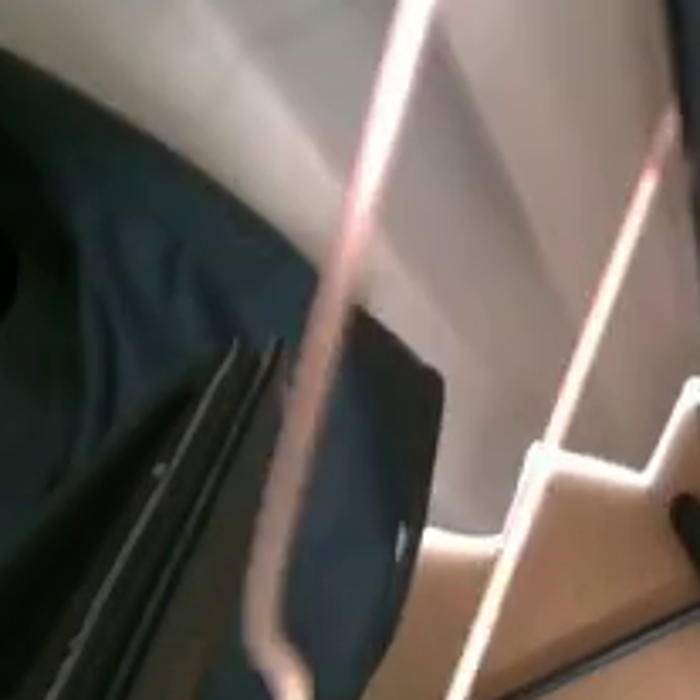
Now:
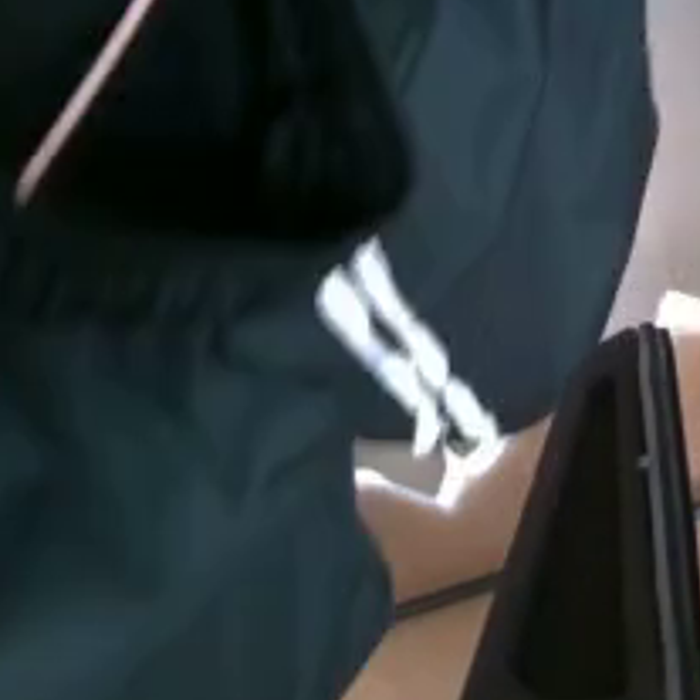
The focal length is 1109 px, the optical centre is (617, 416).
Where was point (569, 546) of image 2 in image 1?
on the gripper
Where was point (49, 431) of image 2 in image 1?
out of view
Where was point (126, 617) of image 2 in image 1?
out of view
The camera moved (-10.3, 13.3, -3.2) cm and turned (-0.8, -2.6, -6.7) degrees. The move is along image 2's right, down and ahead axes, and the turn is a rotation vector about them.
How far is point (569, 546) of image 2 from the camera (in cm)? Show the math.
Same point in image 1: it moves with the camera, so can't triangulate
Depth ≈ 10.5 cm
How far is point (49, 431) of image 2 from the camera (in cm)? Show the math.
Same point in image 1: out of view, so can't triangulate
Depth ≈ 29.5 cm
